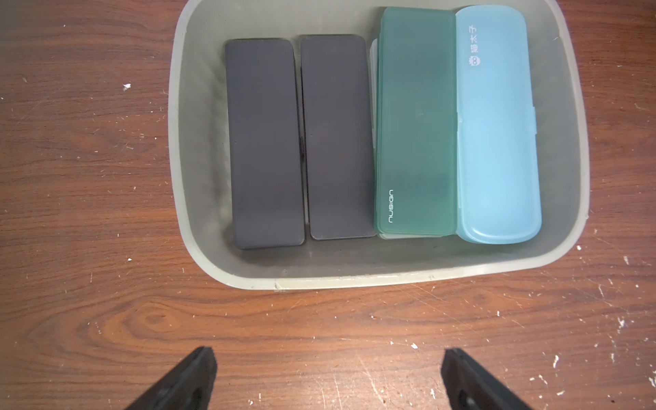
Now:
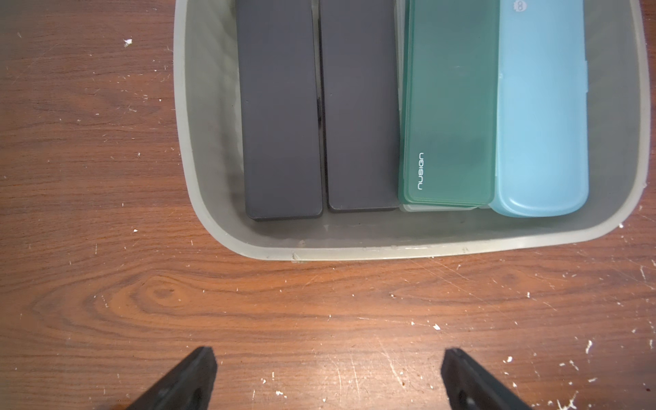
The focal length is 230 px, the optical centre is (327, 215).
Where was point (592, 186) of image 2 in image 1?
[546, 215]
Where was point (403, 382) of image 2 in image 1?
[384, 400]
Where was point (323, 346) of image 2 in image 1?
[307, 367]
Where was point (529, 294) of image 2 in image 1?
[499, 313]
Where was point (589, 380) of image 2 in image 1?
[558, 394]
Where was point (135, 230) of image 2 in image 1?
[129, 259]
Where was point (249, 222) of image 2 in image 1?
[237, 251]
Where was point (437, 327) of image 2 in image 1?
[414, 346]
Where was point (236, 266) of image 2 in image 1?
[225, 292]
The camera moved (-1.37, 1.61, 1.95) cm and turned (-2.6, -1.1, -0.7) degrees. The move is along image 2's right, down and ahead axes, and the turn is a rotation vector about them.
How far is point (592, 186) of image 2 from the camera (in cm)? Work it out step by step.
Match in image 1: (546, 215)
Lens distortion: small
Without the rotation = (546, 215) rotated by (2.6, 1.1, 0.7) degrees = (555, 207)
Parallax in x = 555 - 592 = -37 px
Pixels from centre = 555 - 327 = 228 px
Depth = (focal length × move right - pixels from centre × move ahead) / parallax = (230 × (-1.37) - 228 × 1.95) / (-37) = (-315.1 - 444.6) / (-37) = -759.7 / (-37) = 20.5 cm
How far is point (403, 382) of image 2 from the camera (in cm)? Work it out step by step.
Match in image 1: (384, 400)
Lens distortion: small, but non-square pixels can throw off triangulation
Depth ≈ 23.1 cm
